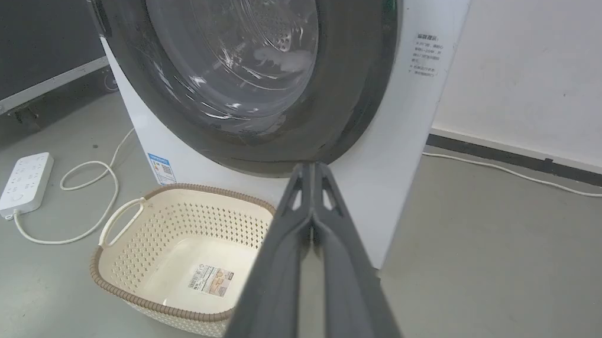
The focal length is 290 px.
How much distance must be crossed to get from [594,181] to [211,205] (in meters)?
1.063

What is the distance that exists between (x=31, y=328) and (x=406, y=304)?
2.383 ft

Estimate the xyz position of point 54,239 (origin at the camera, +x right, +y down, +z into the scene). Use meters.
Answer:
(-0.595, 0.171, 0.692)

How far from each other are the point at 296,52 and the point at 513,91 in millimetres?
685

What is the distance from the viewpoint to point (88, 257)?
657 mm

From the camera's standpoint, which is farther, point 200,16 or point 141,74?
point 141,74

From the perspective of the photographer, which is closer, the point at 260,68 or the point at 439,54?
the point at 439,54

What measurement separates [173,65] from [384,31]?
384 millimetres

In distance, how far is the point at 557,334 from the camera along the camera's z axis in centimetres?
53.2

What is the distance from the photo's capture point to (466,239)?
69.6 cm

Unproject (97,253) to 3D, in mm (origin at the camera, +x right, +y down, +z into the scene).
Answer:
(-344, 143, 489)

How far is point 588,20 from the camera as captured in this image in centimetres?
61.2

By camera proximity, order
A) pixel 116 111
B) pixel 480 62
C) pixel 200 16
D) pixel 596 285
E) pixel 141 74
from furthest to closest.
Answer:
1. pixel 116 111
2. pixel 480 62
3. pixel 596 285
4. pixel 141 74
5. pixel 200 16

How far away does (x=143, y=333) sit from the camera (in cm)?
54.0

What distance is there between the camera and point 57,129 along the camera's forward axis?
106.8cm

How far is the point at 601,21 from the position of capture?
0.603 meters

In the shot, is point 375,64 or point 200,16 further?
point 200,16

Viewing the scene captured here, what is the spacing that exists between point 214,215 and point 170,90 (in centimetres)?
28.2

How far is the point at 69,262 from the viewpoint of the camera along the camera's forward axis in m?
0.647

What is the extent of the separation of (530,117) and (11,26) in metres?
1.561

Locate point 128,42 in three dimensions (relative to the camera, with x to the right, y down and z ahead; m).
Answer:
(-0.291, -0.212, 0.472)

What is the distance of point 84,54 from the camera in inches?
42.10

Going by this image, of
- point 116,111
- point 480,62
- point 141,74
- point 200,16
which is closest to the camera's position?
point 200,16
